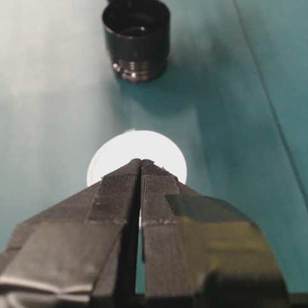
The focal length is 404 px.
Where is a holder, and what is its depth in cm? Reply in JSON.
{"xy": [136, 38], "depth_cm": 38.4}
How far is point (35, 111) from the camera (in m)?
0.449
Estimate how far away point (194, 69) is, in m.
0.465
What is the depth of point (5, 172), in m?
0.408
